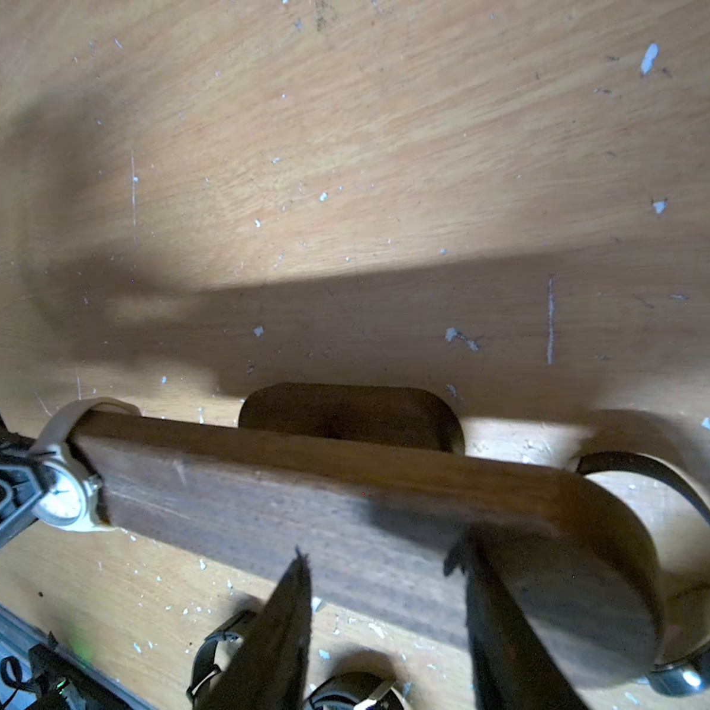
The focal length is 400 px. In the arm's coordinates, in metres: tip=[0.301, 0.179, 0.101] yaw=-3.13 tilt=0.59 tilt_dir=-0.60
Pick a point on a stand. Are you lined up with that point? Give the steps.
Stand: pixel (355, 491)
Spot straight below the gripper: (394, 560)
Error right in the image ≈ -0.010 m
Error up in the image ≈ 0.017 m
Image right, in the arm's axes = (cos(yaw), sin(yaw)) = (cos(-3.13), sin(-3.13)) = (-1.000, -0.012)
Image up, in the arm's axes = (-sin(yaw), cos(yaw)) = (0.012, -1.000)
Move = error right × image right + error up × image up = -0.010 × (-1.000, -0.012) + 0.017 × (0.012, -1.000) = (0.010, -0.017) m
New position = tip + move = (0.301, 0.179) + (0.010, -0.017) = (0.311, 0.162) m
Length of the move = √(0.010² + (-0.017)²) = 0.01972 m
Lined up (within 0.02 m)? 0.01972 < 0.02, so yes
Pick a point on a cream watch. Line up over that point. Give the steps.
Cream watch: pixel (67, 491)
Spot straight below the gripper: (394, 560)
Error right in the image ≈ -0.152 m
Error up in the image ≈ -0.016 m (as if seen from straight overhead; perspective puts the point's pixel above the landing spot)
Image right, in the arm's axes = (cos(yaw), sin(yaw)) = (cos(-3.13), sin(-3.13)) = (-1.000, -0.012)
Image up, in the arm's axes = (-sin(yaw), cos(yaw)) = (0.012, -1.000)
Move = error right × image right + error up × image up = -0.152 × (-1.000, -0.012) + (-0.016) × (0.012, -1.000) = (0.152, 0.018) m
New position = tip + move = (0.301, 0.179) + (0.152, 0.018) = (0.453, 0.197) m
Length of the move = √(0.152² + 0.018²) = 0.153 m
Lined up already (within 0.02 m)? 0.153 ≥ 0.02, so no
